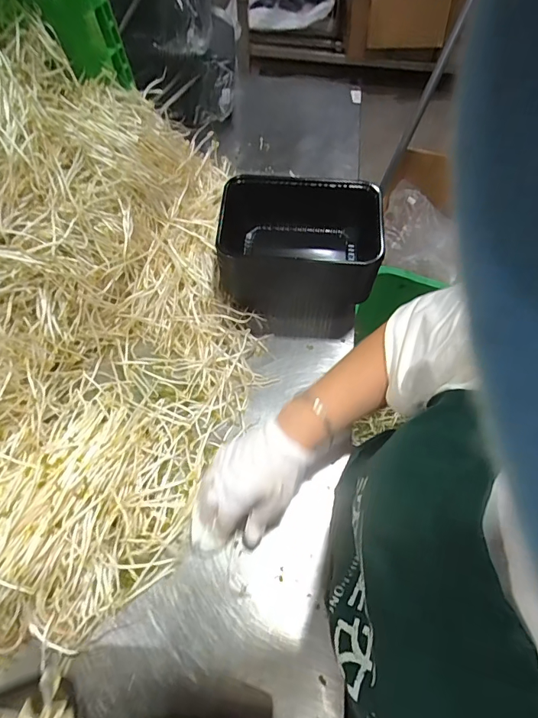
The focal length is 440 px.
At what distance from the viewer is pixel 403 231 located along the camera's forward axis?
114.6 cm

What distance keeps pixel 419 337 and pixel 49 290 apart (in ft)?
1.313

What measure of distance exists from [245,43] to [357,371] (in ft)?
8.633

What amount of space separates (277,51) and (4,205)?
253.3 cm

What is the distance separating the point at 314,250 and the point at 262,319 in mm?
116

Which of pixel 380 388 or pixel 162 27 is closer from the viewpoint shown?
pixel 380 388

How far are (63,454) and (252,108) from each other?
74.7cm

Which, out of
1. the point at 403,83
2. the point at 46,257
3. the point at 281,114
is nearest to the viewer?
the point at 46,257

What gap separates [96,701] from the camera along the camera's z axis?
1.268 ft

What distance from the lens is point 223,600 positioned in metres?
0.427

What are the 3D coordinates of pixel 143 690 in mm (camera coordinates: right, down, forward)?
(-110, 293, 394)

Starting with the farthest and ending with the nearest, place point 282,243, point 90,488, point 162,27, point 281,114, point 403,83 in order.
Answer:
point 403,83 > point 281,114 > point 162,27 > point 282,243 > point 90,488

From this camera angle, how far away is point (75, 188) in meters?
0.523

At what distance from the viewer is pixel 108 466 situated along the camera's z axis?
17.77 inches

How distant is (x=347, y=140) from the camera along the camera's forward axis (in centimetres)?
82.1

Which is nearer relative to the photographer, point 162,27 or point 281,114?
point 162,27

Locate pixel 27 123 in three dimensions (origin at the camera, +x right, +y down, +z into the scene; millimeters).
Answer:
(-262, -258, 489)

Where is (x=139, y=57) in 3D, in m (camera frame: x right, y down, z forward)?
(-0.209, -0.492, 0.719)

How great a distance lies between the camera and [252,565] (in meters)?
0.440

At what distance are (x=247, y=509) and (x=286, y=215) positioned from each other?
35.2 centimetres

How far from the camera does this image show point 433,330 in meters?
0.364

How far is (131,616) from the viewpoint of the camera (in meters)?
0.421
